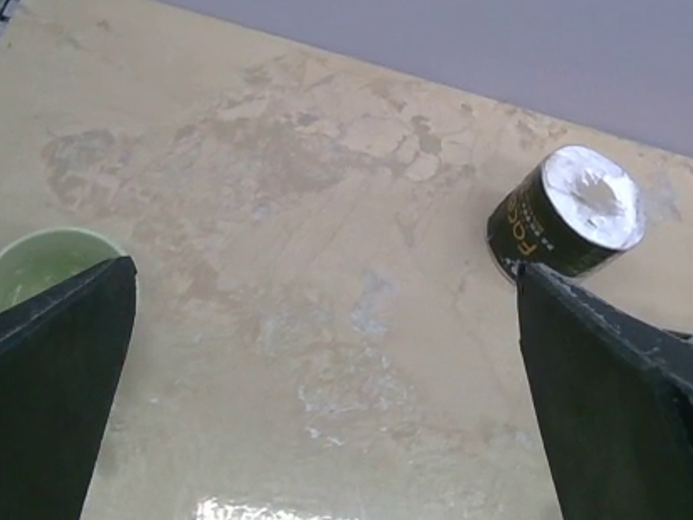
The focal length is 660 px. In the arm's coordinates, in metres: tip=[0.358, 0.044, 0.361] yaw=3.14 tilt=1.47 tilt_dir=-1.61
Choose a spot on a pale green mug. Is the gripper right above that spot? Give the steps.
Pale green mug: pixel (41, 259)
Spot straight below the gripper: (177, 508)
Error right in the picture ≈ -0.108 m
Error up in the picture ≈ 0.124 m
Picture right, in the arm's axes = (cos(yaw), sin(yaw)) = (cos(3.14), sin(3.14)) = (-1.000, 0.002)
Picture up, in the arm's axes = (-sin(yaw), cos(yaw)) = (-0.002, -1.000)
Move = error right × picture right + error up × picture up = -0.108 × (-1.000, 0.002) + 0.124 × (-0.002, -1.000) = (0.108, -0.124) m
Goal = tip + move = (0.358, 0.044) + (0.108, -0.124) = (0.466, -0.080) m
Length of the move = √(0.108² + (-0.124)²) = 0.164 m
Lined up (within 0.02 m)? 0.164 ≥ 0.02, so no
